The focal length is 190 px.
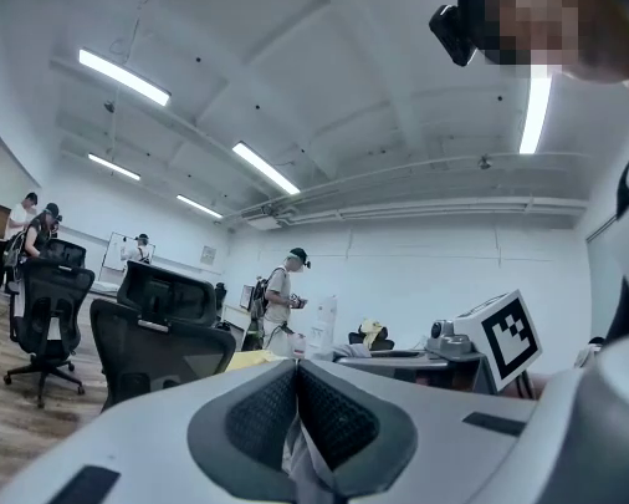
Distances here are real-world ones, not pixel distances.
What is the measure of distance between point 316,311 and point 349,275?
96.2cm

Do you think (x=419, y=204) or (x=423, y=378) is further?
(x=419, y=204)

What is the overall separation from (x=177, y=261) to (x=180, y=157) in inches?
113.79

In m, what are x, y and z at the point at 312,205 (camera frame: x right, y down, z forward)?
(-0.031, -1.013, 4.085)

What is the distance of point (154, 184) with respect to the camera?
12.436ft

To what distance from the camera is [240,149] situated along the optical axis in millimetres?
2251

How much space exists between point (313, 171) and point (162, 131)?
10.200 feet

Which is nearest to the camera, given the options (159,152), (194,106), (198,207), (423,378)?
(423,378)

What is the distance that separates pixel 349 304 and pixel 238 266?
3635 mm

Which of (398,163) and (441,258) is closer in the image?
(441,258)

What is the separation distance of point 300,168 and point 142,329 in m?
3.809

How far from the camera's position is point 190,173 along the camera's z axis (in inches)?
151.40

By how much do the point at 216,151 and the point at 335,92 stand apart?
2.399 metres

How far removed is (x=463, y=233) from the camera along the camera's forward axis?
8.764ft

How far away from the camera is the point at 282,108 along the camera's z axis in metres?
2.424

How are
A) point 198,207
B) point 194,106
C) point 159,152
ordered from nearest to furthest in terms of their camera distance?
point 194,106 → point 159,152 → point 198,207

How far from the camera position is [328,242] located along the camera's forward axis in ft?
12.948

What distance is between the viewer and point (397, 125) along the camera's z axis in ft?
8.068

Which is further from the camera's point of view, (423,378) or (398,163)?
(398,163)

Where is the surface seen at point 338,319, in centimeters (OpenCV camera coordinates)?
(45.7, 121.6, 329.0)

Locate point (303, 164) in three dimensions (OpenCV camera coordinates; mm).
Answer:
(-183, -1728, 3558)

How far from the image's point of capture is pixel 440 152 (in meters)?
2.645

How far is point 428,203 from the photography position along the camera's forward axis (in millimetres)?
2604
